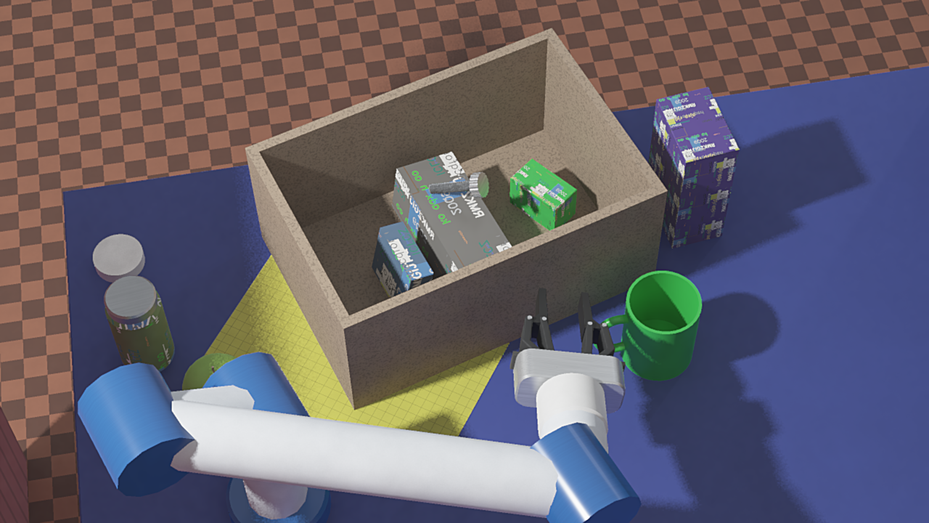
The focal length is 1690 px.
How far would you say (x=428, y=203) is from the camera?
6.288 ft

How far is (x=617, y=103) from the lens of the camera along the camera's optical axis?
9.620 feet

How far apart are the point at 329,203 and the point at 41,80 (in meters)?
1.181

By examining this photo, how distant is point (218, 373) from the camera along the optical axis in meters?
1.614

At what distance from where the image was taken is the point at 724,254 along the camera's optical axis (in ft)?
6.457

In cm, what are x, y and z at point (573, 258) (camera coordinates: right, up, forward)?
(11.8, 0.4, 182.5)

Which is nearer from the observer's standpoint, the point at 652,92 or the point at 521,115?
the point at 521,115

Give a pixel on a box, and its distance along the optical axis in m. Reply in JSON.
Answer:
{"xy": [693, 165], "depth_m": 1.844}

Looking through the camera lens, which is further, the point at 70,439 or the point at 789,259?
the point at 70,439

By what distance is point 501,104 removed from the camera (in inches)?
78.30

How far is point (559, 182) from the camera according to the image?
1.962m

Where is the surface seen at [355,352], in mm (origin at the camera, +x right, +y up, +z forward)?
(-113, -95, 1764)

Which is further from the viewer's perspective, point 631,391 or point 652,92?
point 652,92

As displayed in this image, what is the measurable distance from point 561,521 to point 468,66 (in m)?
0.593

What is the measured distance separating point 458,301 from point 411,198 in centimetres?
19.2

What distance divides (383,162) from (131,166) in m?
1.017

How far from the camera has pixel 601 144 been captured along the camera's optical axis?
1.905 meters

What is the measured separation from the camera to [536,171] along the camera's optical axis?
6.469ft
